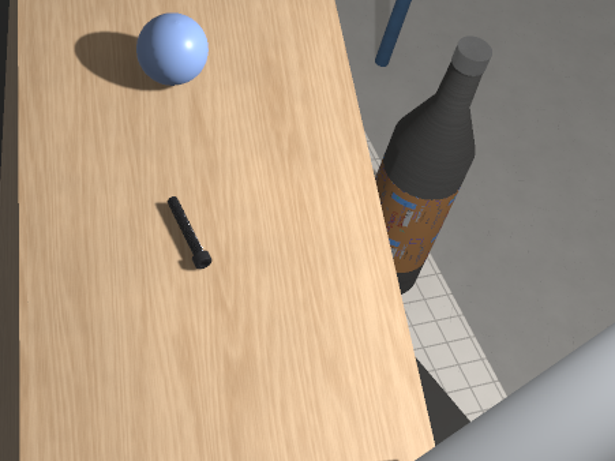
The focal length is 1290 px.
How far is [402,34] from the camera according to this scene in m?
2.621

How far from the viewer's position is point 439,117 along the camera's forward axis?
1.119 meters

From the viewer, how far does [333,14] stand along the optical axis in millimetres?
802

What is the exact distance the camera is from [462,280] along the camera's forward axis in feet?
7.369

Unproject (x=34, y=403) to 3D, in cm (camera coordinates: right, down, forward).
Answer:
(-12.5, 7.9, 58.6)

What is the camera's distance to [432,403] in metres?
1.186

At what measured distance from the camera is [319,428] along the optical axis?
61.1 cm

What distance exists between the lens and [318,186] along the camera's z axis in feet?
2.326

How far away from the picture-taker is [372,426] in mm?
619

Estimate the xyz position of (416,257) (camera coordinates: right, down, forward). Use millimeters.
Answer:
(104, 25, 1239)

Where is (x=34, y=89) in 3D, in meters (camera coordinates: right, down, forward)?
(-0.151, -0.078, 0.708)

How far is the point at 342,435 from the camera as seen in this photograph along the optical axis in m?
0.612
